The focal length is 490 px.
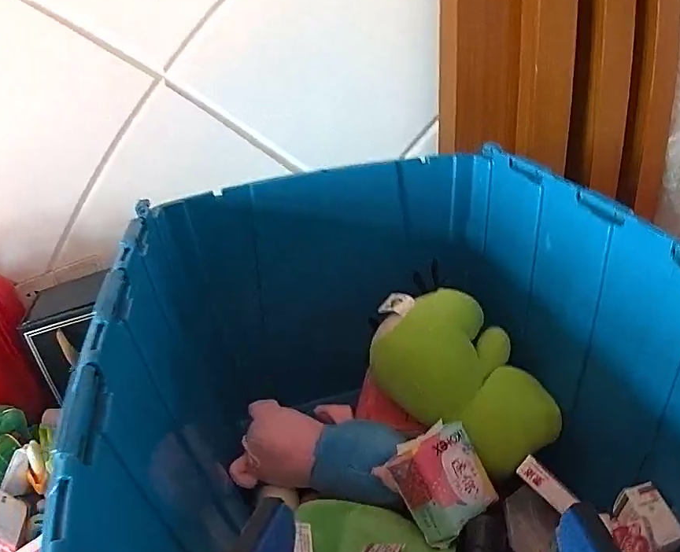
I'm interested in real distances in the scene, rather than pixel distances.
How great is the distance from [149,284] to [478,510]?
33.3 centimetres

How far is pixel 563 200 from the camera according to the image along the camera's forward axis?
41.5 cm

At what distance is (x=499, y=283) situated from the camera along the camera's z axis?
0.535 meters

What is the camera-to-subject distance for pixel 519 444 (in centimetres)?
40.6

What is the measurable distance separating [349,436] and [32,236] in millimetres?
644

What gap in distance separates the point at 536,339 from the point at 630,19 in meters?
0.661

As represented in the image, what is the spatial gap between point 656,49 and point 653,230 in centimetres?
67.5

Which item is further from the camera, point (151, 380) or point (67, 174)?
point (67, 174)

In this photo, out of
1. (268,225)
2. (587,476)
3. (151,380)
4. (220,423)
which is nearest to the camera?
(151,380)

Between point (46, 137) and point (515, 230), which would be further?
point (46, 137)

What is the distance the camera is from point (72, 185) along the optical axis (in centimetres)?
70.1

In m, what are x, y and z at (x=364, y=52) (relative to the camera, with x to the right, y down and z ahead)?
(0.027, -0.381, 0.758)

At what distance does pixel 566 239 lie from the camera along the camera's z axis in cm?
41.5

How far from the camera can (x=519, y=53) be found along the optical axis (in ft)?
2.326

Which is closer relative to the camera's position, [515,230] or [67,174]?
[515,230]

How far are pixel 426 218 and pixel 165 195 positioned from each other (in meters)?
0.439

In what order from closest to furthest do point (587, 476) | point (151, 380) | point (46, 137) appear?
point (151, 380) → point (587, 476) → point (46, 137)

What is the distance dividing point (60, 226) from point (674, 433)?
0.870 m

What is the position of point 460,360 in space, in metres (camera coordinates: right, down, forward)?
(0.116, 0.080, 0.449)

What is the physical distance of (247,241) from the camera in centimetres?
53.3

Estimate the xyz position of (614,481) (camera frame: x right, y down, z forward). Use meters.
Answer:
(0.246, 0.179, 0.356)

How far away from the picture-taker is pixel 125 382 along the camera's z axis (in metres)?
0.252

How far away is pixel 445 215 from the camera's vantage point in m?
0.580
